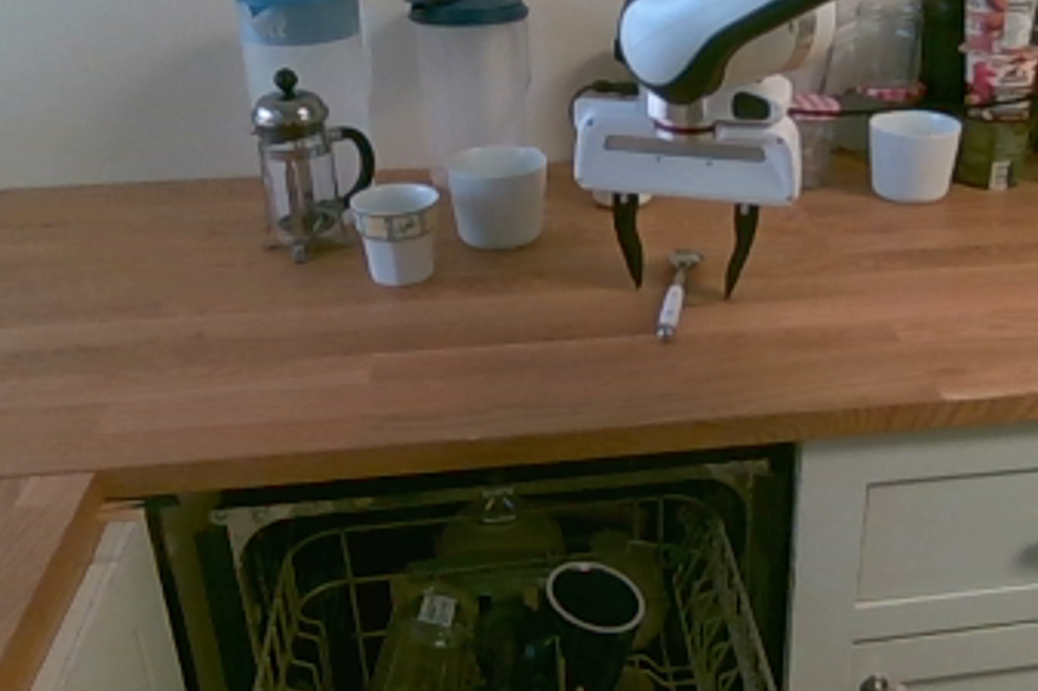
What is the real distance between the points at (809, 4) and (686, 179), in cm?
29.8
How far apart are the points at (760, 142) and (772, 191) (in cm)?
4.5
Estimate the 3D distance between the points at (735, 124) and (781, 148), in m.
0.044
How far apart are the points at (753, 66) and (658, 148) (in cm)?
18.2
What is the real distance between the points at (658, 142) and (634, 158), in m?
0.026
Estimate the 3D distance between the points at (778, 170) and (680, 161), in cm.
8.6
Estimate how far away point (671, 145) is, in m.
1.062
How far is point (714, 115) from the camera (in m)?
1.016
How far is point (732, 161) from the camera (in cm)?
105.2
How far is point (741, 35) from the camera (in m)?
0.832
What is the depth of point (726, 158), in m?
1.052
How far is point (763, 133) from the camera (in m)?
1.025
